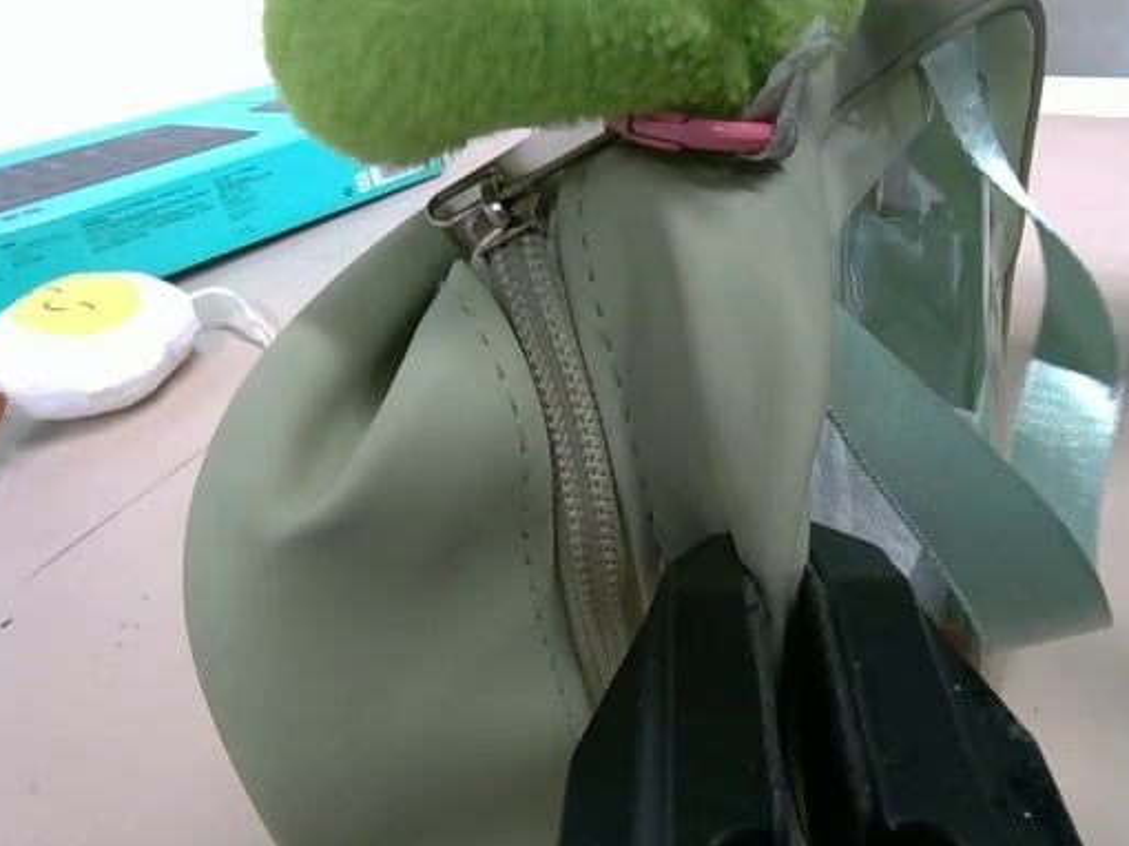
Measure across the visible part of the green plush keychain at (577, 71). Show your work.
Physical size ≈ 4.6 cm
Opposite edges: (273, 71), (769, 71)
Size in the image = 769 − 273 = 496 px
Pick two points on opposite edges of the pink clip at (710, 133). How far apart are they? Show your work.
Physical size ≈ 1.6 cm
Opposite edges: (607, 128), (770, 136)
Size in the image = √((770 − 607)² + (136 − 128)²) = 163 px
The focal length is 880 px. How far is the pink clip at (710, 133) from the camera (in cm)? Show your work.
Depth = focal length × physical size ÷ size in the image = 880 × 1.6 ÷ 163 = 8.6 cm
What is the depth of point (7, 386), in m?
0.332
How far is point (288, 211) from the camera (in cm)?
50.0
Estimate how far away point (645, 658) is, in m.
0.070
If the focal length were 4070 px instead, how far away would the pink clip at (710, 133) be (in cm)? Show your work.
Depth = focal length × physical size ÷ size in the image = 4070 × 1.6 ÷ 163 = 40.0 cm
